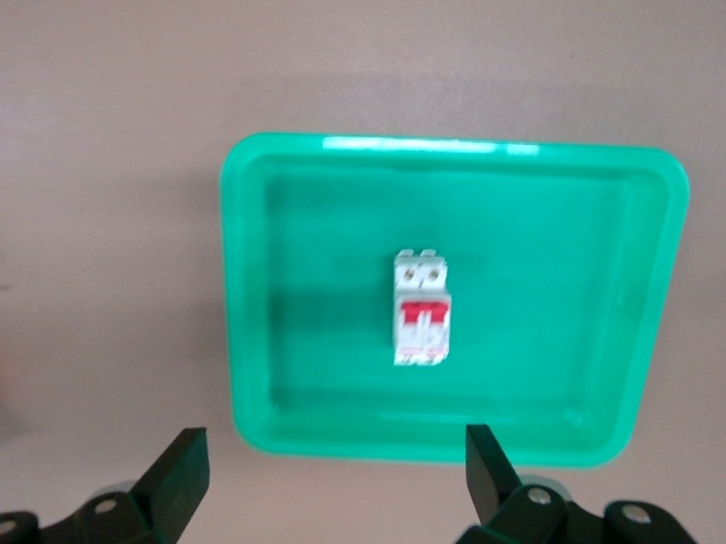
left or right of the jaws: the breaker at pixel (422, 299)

Right

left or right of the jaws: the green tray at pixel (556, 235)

Right

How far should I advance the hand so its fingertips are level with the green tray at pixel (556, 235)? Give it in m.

About 0.189 m

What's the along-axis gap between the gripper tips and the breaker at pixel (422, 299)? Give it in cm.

About 13.4 cm

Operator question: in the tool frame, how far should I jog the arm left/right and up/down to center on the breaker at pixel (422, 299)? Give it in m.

Right: 0.050 m, up: 0.027 m

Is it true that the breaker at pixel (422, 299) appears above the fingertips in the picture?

Yes

